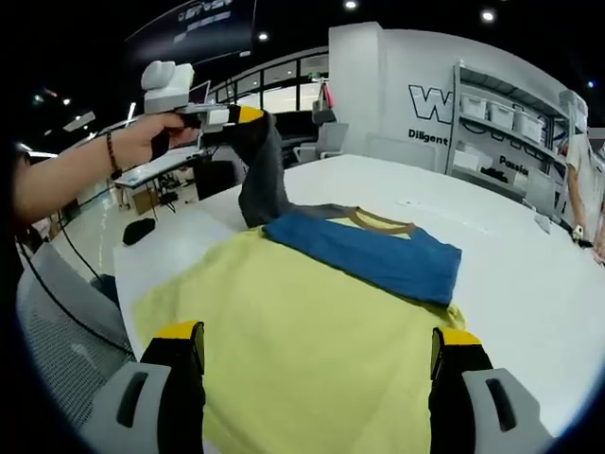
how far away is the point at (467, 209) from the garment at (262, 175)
Close to 0.553m.

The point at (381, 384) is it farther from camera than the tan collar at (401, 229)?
No

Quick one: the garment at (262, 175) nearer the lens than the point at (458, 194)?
Yes

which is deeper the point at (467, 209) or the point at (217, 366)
The point at (467, 209) is deeper.

